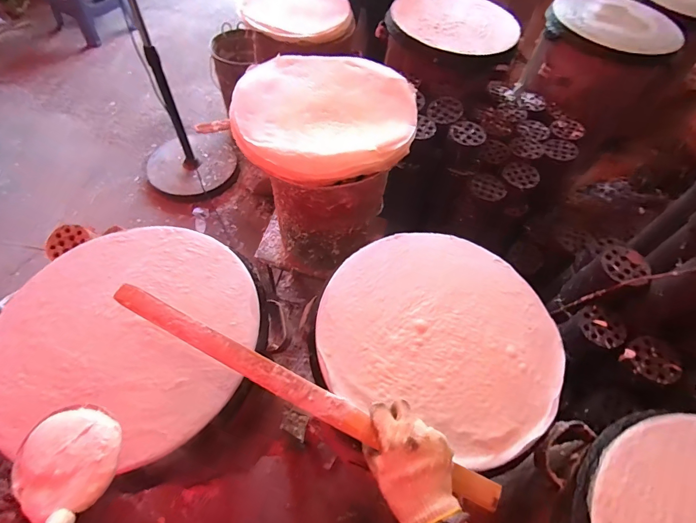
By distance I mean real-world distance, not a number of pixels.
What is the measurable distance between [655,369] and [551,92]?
0.897 metres

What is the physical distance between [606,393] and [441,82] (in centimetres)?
95.0

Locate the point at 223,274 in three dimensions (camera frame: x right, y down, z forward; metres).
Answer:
(-0.204, 0.021, 0.607)

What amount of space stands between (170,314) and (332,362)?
0.229 meters

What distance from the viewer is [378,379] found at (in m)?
0.530

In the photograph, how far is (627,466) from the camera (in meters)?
0.491

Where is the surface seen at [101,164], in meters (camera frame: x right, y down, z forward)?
(-1.137, -0.450, 1.716)

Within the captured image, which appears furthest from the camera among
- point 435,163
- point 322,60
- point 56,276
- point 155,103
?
point 155,103

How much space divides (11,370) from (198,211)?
1177 mm

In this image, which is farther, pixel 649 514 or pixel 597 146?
pixel 597 146

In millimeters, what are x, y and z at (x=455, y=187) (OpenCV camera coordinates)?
(307, -210, 1059)

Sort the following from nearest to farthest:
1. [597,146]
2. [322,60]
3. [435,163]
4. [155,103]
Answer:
1. [322,60]
2. [435,163]
3. [597,146]
4. [155,103]

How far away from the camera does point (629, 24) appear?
1.122 metres

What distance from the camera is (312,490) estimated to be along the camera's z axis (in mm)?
1148

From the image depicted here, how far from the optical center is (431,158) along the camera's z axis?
103.2 centimetres

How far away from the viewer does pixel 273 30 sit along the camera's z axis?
119.4 centimetres

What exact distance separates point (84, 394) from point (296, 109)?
617 mm

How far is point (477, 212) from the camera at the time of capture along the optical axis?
1061mm

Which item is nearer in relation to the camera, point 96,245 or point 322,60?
point 96,245

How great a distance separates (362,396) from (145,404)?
0.947 feet

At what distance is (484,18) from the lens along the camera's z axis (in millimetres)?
1120

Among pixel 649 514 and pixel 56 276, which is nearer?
pixel 649 514

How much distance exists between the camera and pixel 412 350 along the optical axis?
21.84 inches
